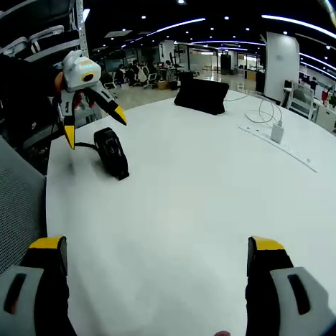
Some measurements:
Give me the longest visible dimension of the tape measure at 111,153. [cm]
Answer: 10.9 centimeters
